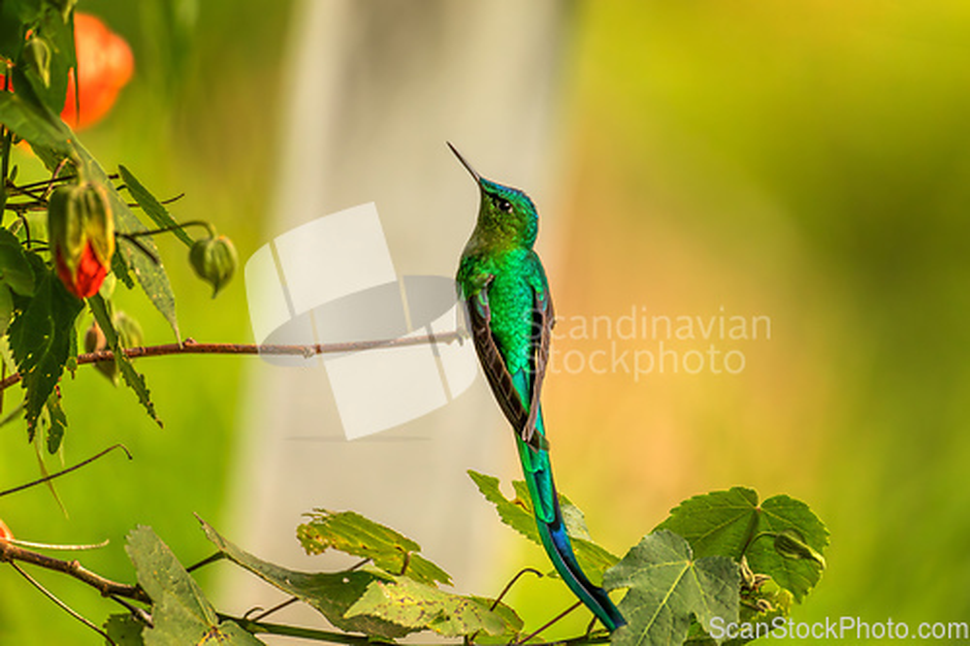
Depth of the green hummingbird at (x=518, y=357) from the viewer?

Approximately 45.3 centimetres.

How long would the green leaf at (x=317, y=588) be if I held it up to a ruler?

Approximately 7.9 centimetres.

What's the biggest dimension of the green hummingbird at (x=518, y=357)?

Approximately 17.6 centimetres.

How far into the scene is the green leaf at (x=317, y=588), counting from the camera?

Approximately 45.7 centimetres.

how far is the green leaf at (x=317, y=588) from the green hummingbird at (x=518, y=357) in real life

Approximately 10.4 centimetres.

